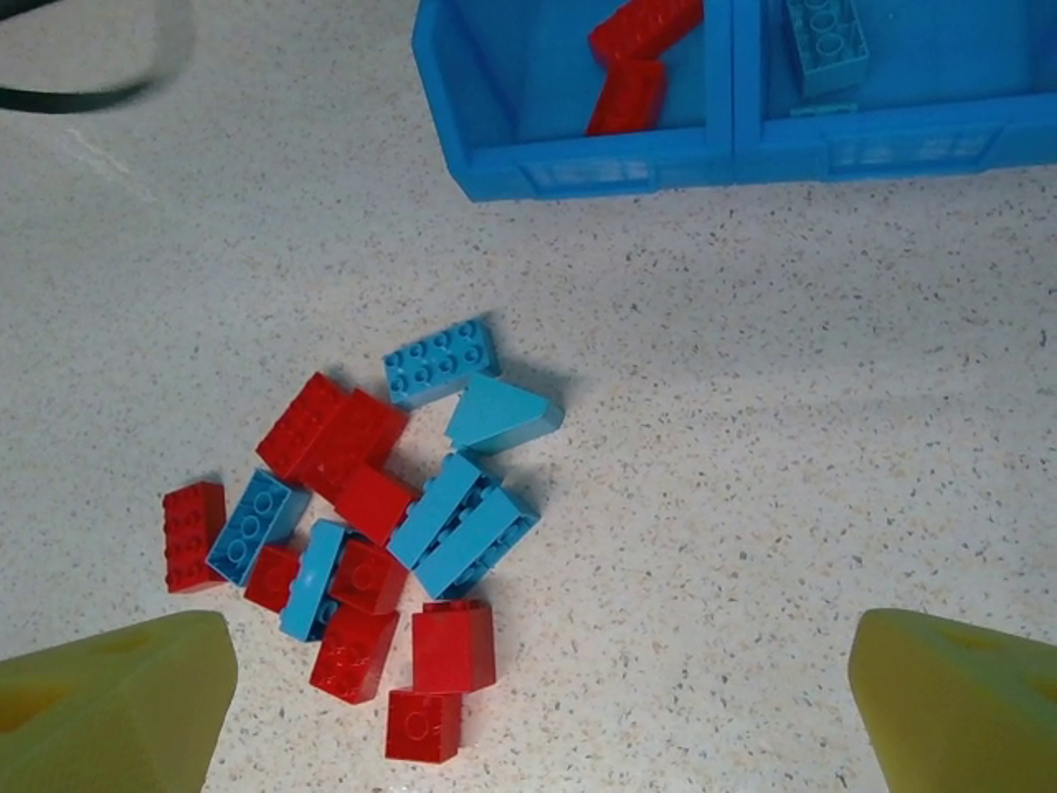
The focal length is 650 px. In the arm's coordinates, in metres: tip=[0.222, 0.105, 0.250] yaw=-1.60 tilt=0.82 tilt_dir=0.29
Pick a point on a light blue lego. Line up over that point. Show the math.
Light blue lego: pixel (826, 42)
Going straight down, the gripper lands at: (697, 617)
Gap right in the picture ≈ 0.094 m
Gap up in the picture ≈ 0.291 m
Picture right, in the arm's axes = (cos(yaw), sin(yaw)) = (cos(-1.60), sin(-1.60)) = (-0.029, -1.000)
Picture up, in the arm's axes = (-sin(yaw), cos(yaw)) = (1.000, -0.029)
Move = gap right × picture right + gap up × picture up = 0.094 × (-0.029, -1.000) + 0.291 × (1.000, -0.029) = (0.288, -0.102) m
Goal = tip + move = (0.222, 0.105) + (0.288, -0.102) = (0.510, 0.003) m
Length of the move = √(0.288² + (-0.102)²) = 0.306 m
Lined up already (within 0.02 m)? 0.306 ≥ 0.02, so no
